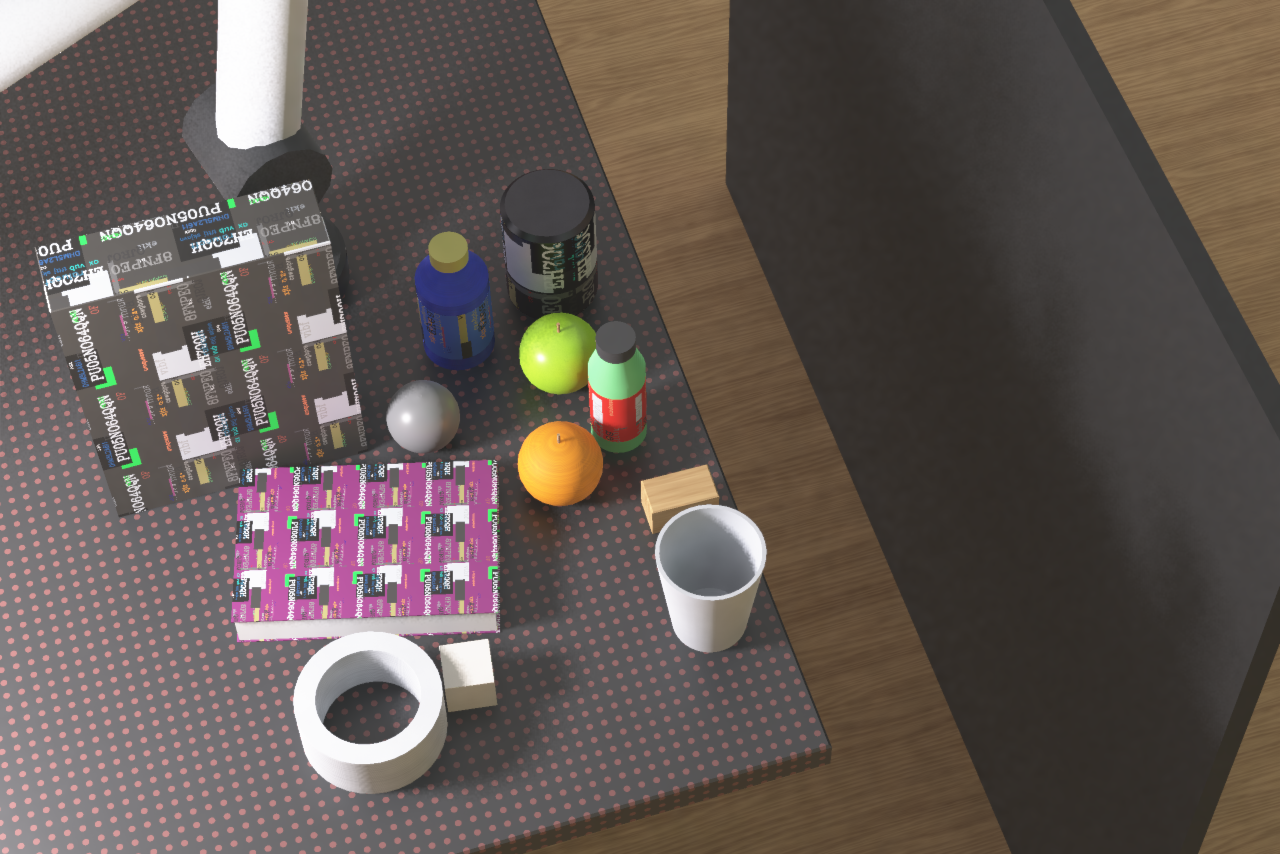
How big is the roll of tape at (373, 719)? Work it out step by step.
Physical size ~ 11.7 cm
Edges: (352, 634), (391, 790)
Apparent size = sqrt((391 - 352)**2 + (790 - 634)**2) = 161 px
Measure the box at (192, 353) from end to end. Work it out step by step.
Physical size ~ 19.6 cm
Edges: (74, 383), (343, 315)
Apparent size = sqrt((343 - 74)**2 + (383 - 315)**2) = 277 px
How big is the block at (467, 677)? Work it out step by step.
Physical size ~ 4.8 cm
Edges: (463, 642), (472, 707)
Apparent size = sqrt((472 - 463)**2 + (707 - 642)**2) = 66 px
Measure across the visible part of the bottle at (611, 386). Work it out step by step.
Physical size ~ 4.2 cm
Edges: (589, 387), (645, 386)
Apparent size = sqrt((645 - 589)**2 + (387 - 386)**2) = 56 px
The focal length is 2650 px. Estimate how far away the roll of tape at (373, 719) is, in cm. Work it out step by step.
Distance from the camera = focal length * physical size / apparent size = 2650 * 11.7 / 161 = 192.6 cm
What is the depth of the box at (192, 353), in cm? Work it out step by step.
Distance from the camera = focal length * physical size / apparent size = 2650 * 19.6 / 277 = 187.5 cm
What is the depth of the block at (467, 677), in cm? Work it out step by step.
Distance from the camera = focal length * physical size / apparent size = 2650 * 4.8 / 66 = 192.7 cm
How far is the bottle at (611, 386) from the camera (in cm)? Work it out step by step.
Distance from the camera = focal length * physical size / apparent size = 2650 * 4.2 / 56 = 198.8 cm
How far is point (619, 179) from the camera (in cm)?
337.5
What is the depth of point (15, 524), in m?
2.037
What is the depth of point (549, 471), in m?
1.995
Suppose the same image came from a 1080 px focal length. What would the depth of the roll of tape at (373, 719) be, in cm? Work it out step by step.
Distance from the camera = focal length * physical size / apparent size = 1080 * 11.7 / 161 = 78.5 cm
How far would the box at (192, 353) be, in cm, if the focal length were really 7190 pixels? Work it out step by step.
Distance from the camera = focal length * physical size / apparent size = 7190 * 19.6 / 277 = 508.8 cm
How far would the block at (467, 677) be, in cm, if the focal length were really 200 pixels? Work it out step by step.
Distance from the camera = focal length * physical size / apparent size = 200 * 4.8 / 66 = 14.5 cm
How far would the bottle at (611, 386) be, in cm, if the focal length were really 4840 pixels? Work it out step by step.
Distance from the camera = focal length * physical size / apparent size = 4840 * 4.2 / 56 = 363.0 cm
